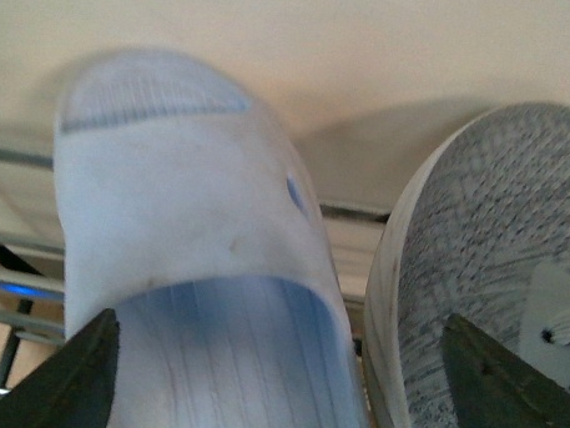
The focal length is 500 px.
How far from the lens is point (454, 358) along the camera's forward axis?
99mm

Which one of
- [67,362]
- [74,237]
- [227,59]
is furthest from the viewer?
[227,59]

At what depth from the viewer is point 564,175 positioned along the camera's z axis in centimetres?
18.6

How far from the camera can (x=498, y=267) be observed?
16.8 centimetres

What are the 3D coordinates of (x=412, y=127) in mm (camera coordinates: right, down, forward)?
(53, -36, 214)

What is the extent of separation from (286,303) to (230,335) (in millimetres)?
22

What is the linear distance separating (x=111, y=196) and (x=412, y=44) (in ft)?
0.36

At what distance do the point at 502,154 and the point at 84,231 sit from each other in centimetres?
14.4

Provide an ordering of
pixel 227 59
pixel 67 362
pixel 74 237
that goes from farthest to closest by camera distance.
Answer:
pixel 227 59
pixel 74 237
pixel 67 362

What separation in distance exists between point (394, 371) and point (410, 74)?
10.4 centimetres

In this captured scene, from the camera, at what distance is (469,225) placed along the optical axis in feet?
0.56

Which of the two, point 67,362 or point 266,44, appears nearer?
point 67,362

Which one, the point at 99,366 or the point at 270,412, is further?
the point at 270,412

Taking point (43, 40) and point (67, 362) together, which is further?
point (43, 40)

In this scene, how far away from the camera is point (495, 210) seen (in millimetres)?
175

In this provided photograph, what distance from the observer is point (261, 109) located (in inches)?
7.52

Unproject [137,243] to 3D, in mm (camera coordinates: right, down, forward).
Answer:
(-42, 8, 138)

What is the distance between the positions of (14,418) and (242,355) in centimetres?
10.6

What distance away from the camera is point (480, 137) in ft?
0.60

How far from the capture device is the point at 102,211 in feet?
0.47

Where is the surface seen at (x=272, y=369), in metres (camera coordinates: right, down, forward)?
(-0.004, 0.052, 0.166)

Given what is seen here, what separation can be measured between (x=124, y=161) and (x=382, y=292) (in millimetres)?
98

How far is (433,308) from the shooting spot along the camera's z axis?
0.16 meters
